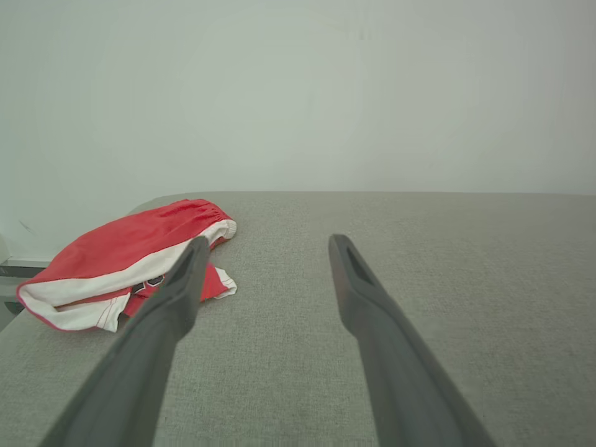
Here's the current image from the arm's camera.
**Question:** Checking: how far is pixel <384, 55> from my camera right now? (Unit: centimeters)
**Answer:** That's 58.6 cm.

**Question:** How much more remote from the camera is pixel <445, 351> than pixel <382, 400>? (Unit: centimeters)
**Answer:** Around 16.9 cm deeper.

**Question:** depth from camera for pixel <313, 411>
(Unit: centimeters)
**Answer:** It's roughly 20.0 cm from the lens.

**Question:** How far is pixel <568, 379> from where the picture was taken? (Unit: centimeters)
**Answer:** Maybe 22.4 cm.

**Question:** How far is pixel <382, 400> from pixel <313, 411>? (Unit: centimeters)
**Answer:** Roughly 15.7 cm.

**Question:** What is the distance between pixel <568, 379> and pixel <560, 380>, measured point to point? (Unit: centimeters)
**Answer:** Somewhere around 0.8 cm.

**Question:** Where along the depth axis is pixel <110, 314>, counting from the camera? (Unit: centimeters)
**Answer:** Roughly 23.5 cm.

